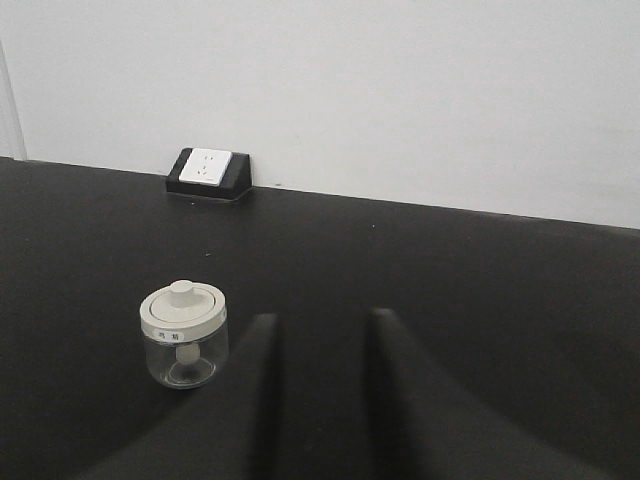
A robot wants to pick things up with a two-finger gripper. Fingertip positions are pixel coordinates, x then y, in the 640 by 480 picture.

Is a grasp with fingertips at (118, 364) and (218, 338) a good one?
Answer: No

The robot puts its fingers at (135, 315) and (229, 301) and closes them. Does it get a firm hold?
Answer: Yes

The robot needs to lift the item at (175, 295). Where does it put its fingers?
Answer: [[135, 321], [230, 306]]

